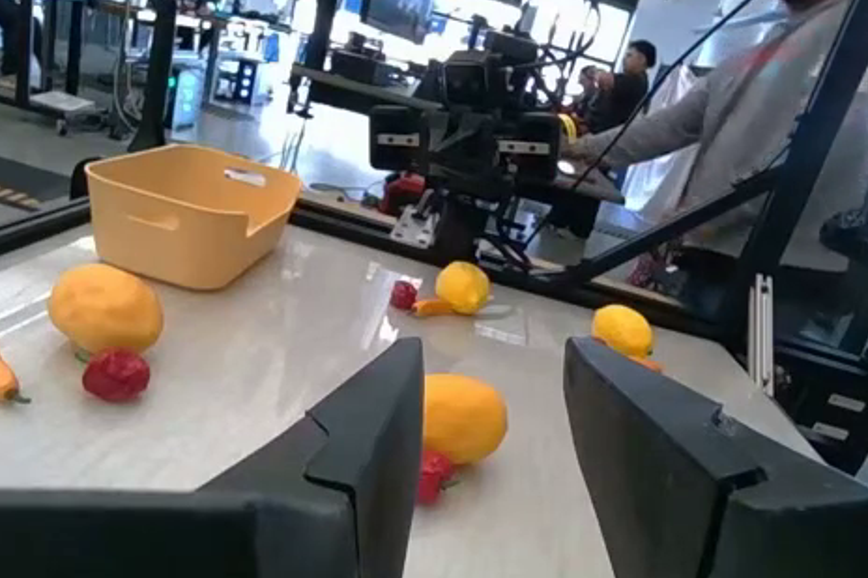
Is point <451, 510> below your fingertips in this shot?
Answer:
Yes
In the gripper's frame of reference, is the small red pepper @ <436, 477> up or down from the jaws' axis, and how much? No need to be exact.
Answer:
Down 7 in
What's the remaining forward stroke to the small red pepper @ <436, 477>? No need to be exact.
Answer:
8 in
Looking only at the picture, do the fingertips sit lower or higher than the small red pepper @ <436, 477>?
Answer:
Higher
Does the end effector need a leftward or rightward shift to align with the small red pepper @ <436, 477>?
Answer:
Left
